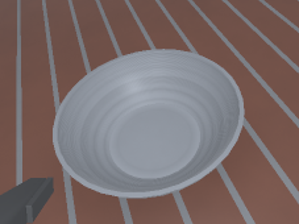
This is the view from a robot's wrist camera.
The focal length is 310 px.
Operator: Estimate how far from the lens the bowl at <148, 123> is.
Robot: Roughly 10.4 in
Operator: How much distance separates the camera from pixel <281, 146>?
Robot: Roughly 9.1 in
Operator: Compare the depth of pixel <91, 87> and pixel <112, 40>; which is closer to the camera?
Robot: Pixel <91, 87>
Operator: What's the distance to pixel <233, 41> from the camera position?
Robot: Roughly 12.7 in
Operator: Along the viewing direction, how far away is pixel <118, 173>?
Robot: Roughly 9.2 in
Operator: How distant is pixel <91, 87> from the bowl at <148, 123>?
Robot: Roughly 2.2 in
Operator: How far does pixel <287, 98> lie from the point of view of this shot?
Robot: Roughly 10.3 in
